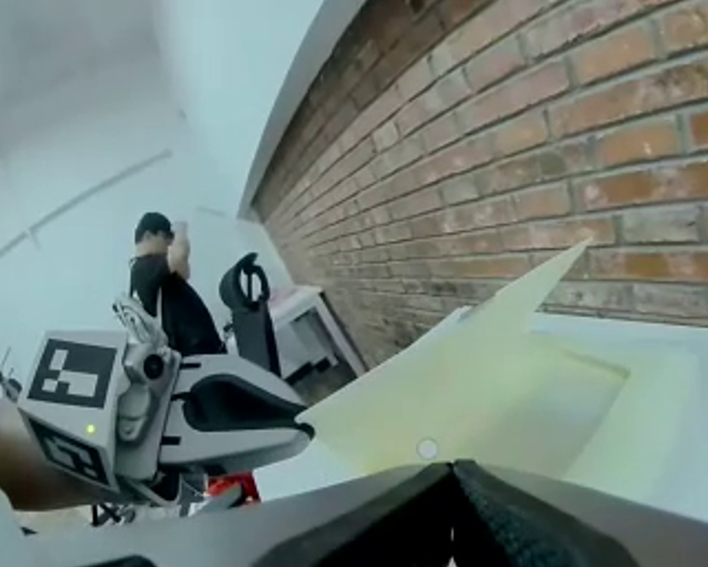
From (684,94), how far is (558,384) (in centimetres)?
41.8

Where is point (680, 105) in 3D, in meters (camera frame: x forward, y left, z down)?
(0.240, -0.353, -0.218)

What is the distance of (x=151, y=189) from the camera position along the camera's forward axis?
2653 millimetres

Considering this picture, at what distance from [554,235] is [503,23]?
1.151 feet

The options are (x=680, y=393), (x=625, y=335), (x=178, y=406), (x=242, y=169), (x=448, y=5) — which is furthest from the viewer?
(x=242, y=169)

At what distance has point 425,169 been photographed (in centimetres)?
71.4

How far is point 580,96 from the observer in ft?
1.143

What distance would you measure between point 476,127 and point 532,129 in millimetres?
116

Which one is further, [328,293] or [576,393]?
[328,293]

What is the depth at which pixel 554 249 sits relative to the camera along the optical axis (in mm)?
509

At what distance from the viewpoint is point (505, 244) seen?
61.0cm

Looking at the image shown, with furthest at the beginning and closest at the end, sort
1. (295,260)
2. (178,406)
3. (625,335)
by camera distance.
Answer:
(295,260) > (625,335) > (178,406)

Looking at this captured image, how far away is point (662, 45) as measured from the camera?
22.7cm

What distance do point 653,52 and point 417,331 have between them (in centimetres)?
106.6

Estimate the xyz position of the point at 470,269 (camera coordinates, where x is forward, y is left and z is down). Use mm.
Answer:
(748, -268, -36)

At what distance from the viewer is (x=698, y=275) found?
0.970 ft

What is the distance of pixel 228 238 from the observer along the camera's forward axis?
2.770m

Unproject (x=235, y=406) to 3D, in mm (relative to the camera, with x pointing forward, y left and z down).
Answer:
(262, 97, 95)

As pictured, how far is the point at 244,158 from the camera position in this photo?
149.6cm

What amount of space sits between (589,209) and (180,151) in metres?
3.028

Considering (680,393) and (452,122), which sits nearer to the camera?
(680,393)

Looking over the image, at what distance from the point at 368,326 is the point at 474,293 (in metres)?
0.956
